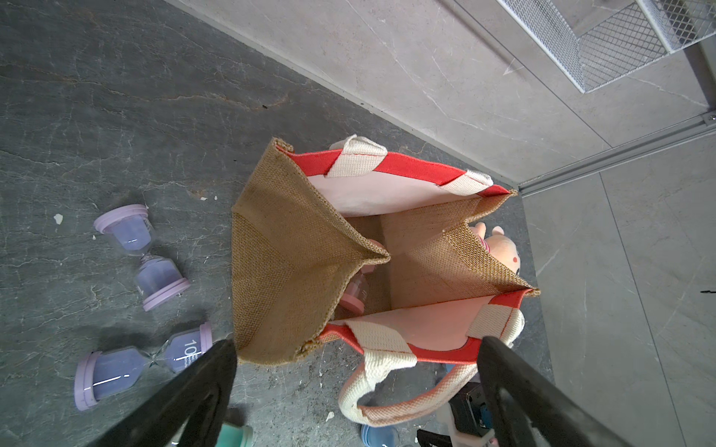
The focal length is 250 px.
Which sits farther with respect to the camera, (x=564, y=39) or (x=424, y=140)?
(x=424, y=140)

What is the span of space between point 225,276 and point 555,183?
34.98 inches

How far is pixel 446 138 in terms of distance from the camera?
64.1 centimetres

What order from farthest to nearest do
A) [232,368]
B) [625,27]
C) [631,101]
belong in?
[631,101], [625,27], [232,368]

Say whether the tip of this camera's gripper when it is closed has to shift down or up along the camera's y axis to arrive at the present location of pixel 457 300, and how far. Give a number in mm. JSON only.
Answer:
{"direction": "down", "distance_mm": 44}

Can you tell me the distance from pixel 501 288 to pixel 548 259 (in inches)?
25.34

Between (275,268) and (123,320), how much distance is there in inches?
6.22

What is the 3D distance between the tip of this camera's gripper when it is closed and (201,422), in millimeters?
54

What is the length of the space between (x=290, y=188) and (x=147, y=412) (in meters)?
0.135

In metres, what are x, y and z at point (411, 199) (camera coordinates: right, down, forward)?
(0.064, -0.016, 0.293)

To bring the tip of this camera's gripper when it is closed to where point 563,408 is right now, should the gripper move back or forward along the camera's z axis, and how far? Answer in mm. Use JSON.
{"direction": "back", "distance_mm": 34}

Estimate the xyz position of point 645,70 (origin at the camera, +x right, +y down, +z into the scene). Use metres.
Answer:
(0.535, -0.248, 0.462)

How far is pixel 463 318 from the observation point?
0.801 ft

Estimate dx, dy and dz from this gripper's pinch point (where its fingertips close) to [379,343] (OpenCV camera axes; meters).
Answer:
(0.014, 0.024, 0.058)

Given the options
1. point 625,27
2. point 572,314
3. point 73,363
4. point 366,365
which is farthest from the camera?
point 572,314

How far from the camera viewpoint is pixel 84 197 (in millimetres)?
272

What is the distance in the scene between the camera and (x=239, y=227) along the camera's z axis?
334 mm

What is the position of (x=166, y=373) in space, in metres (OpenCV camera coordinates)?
(-0.204, 0.160, 0.268)

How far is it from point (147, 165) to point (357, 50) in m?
0.368

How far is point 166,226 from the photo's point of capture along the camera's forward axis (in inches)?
11.92

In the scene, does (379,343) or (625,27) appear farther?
(625,27)

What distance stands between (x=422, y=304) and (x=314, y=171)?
0.238m

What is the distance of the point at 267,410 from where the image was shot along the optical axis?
1.003 feet

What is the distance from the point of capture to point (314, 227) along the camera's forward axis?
202 mm

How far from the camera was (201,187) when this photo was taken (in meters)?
0.333

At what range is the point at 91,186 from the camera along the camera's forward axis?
277mm

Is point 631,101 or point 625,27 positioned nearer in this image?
point 625,27
